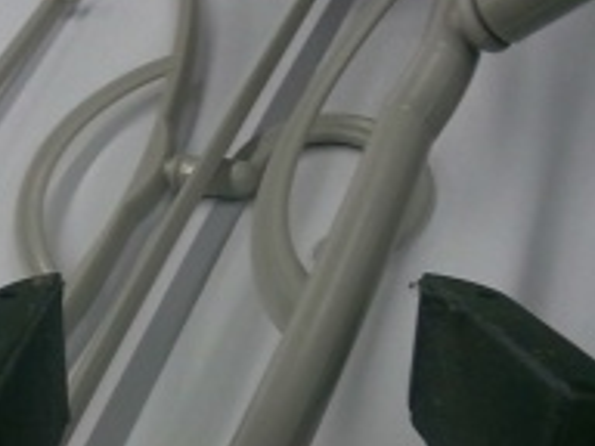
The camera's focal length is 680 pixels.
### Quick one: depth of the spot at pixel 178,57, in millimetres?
277 millimetres

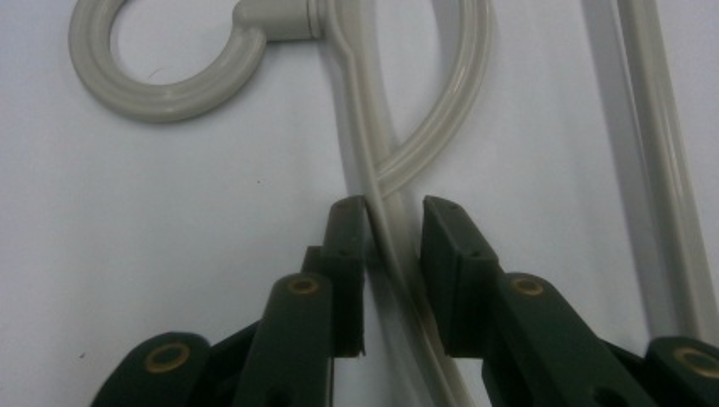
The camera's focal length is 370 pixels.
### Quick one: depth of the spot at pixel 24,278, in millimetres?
108 millimetres

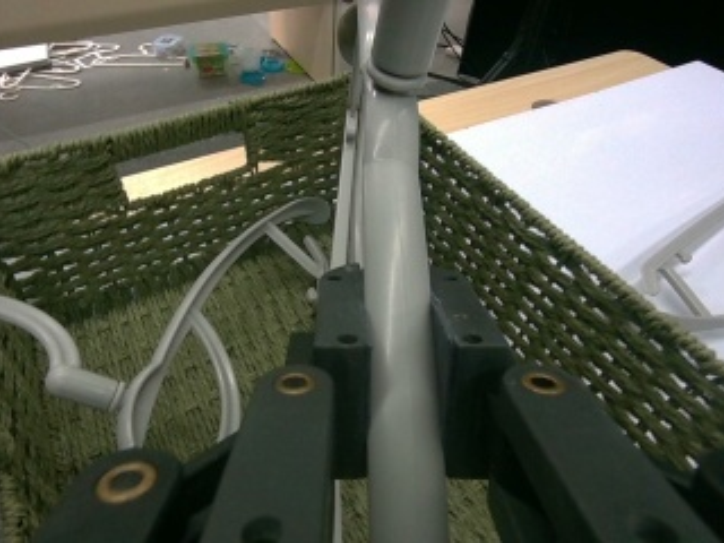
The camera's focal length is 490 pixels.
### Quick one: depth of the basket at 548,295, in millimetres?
252 millimetres

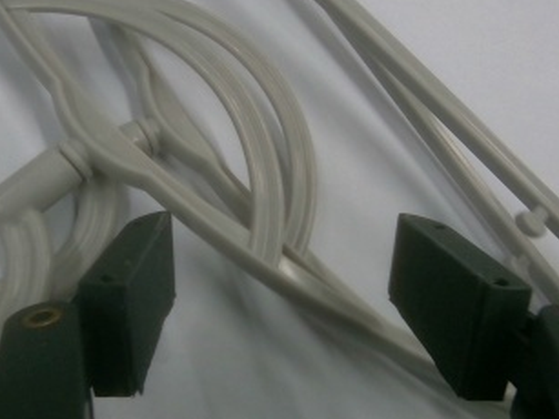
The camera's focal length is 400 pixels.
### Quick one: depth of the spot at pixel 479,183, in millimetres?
184 millimetres

